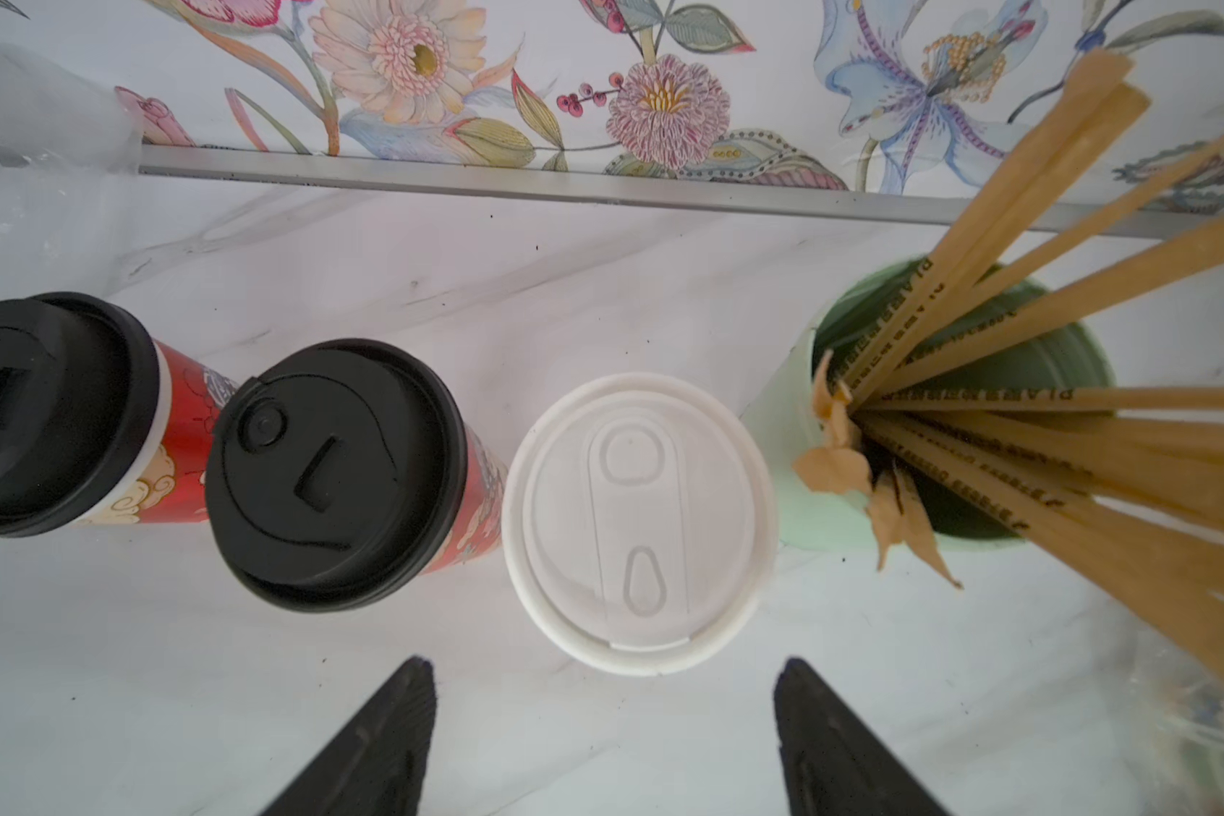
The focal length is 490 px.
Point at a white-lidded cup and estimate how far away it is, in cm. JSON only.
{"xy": [640, 516], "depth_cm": 14.4}
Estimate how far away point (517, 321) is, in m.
0.363
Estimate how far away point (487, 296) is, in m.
0.370
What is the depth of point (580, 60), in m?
0.335
